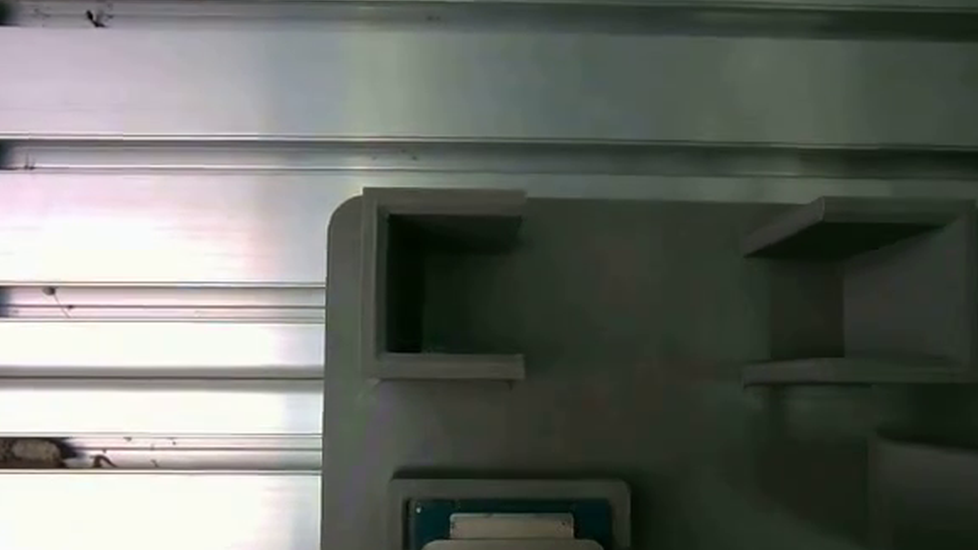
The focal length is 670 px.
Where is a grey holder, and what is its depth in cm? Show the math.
Location: (872, 279)
Endpoints: (770, 292), (977, 289)
Span in the image = √((977 - 770)² + (292 - 289)²) = 207 px
Actual span ≈ 4.6 cm
Distance from the camera = focal length · actual span / span in the image = 670 · 4.6 / 207 = 14.9 cm
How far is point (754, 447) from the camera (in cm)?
17.1
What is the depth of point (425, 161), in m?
0.18
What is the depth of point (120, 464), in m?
0.18
